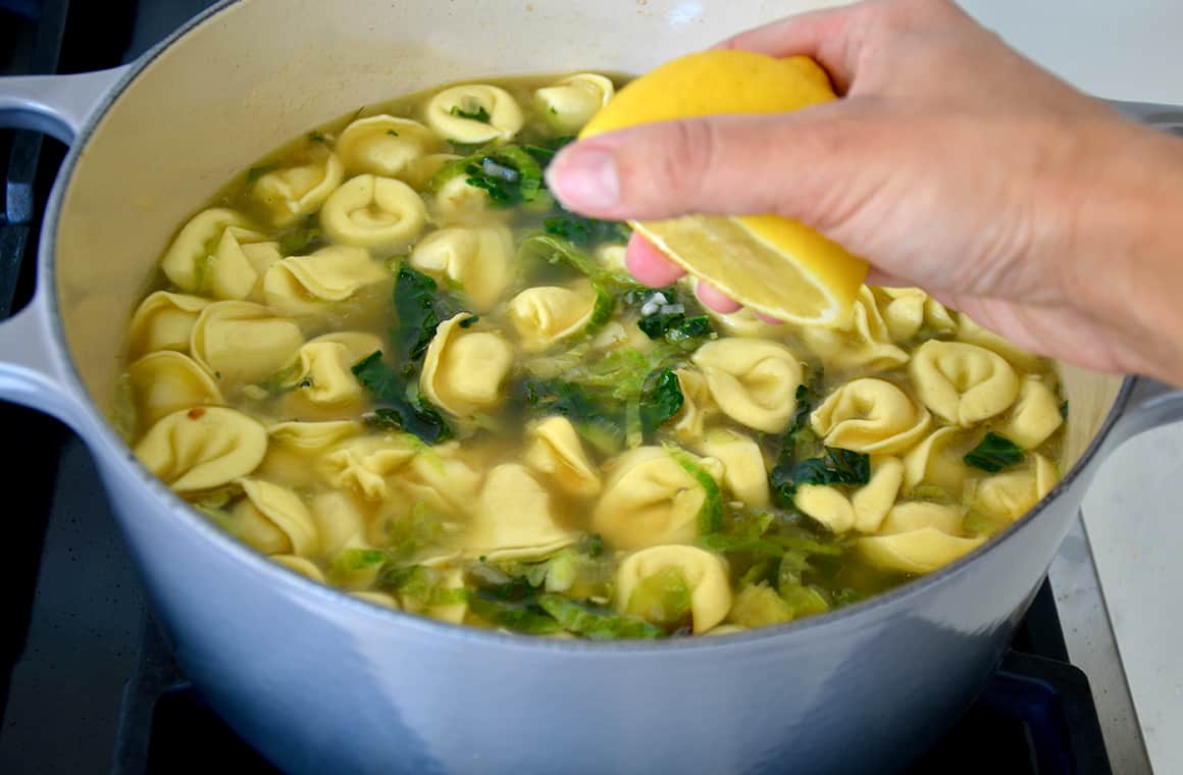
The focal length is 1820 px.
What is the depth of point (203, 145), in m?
0.510
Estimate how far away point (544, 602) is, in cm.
41.2
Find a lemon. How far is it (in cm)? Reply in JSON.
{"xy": [743, 242], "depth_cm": 39.3}
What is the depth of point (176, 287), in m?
0.494
